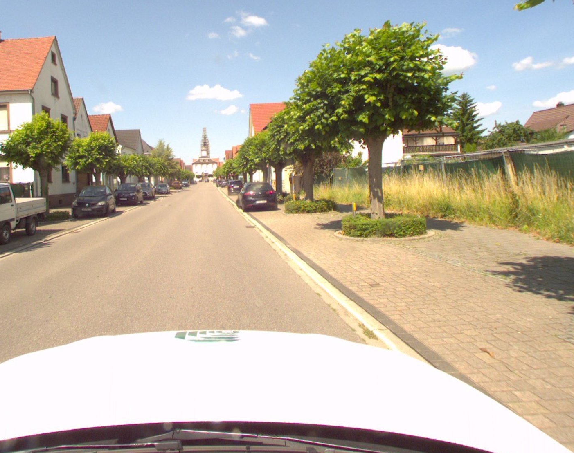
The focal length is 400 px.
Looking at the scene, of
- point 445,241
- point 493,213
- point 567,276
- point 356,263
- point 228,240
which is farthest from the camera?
point 493,213

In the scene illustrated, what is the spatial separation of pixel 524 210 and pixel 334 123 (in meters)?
4.79

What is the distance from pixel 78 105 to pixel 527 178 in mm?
30923

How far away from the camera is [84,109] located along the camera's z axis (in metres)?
30.9

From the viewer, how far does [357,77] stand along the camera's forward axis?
9143 millimetres

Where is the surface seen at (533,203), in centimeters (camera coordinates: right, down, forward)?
(546, -60, 1057)

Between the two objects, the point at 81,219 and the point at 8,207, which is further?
the point at 81,219

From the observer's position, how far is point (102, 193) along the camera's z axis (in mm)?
18944

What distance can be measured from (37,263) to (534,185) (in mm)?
11638

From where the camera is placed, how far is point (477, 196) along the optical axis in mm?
12484

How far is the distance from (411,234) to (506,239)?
1719 millimetres

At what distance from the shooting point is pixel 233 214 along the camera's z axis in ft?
60.9

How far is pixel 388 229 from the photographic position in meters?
9.87

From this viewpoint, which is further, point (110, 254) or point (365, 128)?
point (365, 128)

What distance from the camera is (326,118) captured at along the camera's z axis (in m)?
9.83

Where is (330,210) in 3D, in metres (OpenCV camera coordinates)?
(1.59, -0.70, 16.91)

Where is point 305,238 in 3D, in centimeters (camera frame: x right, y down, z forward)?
(36, 26, 1056)

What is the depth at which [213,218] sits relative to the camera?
52.8 ft

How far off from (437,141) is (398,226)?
54.4 meters

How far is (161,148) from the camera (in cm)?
5890

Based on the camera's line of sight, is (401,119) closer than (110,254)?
No

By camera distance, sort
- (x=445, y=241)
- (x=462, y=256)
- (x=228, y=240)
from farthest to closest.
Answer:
(x=228, y=240), (x=445, y=241), (x=462, y=256)

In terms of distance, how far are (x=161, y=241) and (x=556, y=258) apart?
311 inches
